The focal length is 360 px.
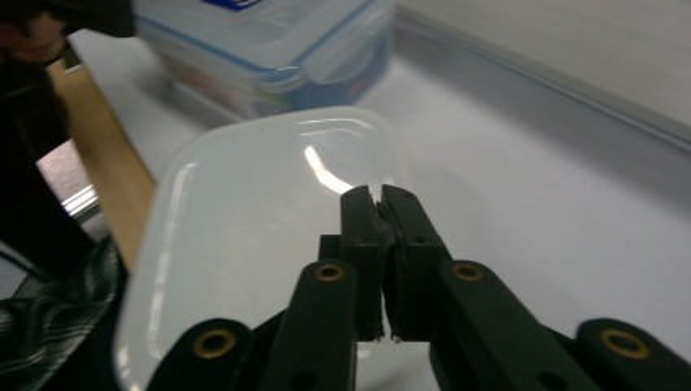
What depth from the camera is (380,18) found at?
0.220 m

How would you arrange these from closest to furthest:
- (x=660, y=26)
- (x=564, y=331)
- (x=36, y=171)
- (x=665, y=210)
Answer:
(x=564, y=331)
(x=665, y=210)
(x=660, y=26)
(x=36, y=171)

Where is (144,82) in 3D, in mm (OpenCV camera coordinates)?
(-184, -104, 324)

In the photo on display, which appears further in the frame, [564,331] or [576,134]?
[576,134]

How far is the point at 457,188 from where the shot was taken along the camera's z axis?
212mm

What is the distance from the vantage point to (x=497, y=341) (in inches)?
2.09

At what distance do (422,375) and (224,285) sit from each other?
112mm

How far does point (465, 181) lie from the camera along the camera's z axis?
0.702 ft

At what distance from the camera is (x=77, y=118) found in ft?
1.129

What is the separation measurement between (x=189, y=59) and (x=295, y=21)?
0.074 meters

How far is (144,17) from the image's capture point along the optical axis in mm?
241

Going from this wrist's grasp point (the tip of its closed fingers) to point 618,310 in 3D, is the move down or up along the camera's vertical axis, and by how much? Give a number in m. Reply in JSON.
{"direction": "down", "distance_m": 0.047}

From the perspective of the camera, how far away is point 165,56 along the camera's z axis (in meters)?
0.267

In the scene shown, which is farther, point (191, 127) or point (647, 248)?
point (191, 127)

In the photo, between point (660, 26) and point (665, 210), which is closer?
point (665, 210)

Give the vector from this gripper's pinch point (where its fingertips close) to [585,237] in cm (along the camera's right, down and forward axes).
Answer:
(11.7, 1.5, 7.1)

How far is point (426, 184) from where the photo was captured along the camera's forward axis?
0.217m

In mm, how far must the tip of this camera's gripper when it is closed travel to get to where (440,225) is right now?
100

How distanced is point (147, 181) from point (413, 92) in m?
0.213

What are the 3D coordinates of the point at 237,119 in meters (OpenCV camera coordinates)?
(-0.084, -0.059, 0.277)

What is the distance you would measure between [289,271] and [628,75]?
241 mm

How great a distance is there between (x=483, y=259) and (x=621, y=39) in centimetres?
19.1

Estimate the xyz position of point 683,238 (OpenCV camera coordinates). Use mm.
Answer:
(169, 22, 176)

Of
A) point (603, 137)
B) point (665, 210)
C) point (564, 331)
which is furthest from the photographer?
point (603, 137)

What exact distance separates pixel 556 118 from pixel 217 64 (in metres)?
0.217

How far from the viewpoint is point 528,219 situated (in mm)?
195

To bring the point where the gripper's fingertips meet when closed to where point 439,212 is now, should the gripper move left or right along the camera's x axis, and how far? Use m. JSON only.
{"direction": "right", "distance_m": 0.046}
